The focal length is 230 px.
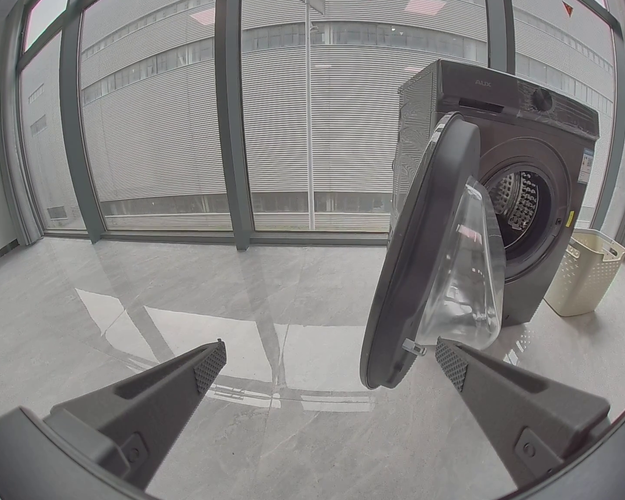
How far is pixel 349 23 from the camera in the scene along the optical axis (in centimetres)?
79.1

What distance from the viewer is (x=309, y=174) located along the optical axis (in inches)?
48.81

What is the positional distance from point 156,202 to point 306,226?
1105mm

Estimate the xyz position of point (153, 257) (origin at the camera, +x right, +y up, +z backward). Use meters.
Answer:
(-1.034, -0.066, -1.298)

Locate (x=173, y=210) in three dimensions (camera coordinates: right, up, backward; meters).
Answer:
(-0.989, 0.261, -1.435)

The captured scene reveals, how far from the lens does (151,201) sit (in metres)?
1.412

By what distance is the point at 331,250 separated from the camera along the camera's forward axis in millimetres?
1325

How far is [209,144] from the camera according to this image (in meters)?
1.184

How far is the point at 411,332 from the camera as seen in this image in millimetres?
215

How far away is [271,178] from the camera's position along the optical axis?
4.183 feet

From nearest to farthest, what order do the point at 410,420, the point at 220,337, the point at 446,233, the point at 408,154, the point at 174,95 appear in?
the point at 446,233
the point at 410,420
the point at 408,154
the point at 220,337
the point at 174,95

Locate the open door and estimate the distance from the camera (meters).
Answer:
(421, 246), 0.183 meters

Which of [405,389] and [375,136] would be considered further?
[375,136]

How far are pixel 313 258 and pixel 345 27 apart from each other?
1255 millimetres

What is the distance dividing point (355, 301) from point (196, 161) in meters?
1.215

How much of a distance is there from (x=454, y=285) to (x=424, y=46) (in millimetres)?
1300

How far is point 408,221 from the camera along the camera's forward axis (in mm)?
169

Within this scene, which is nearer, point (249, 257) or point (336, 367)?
point (336, 367)
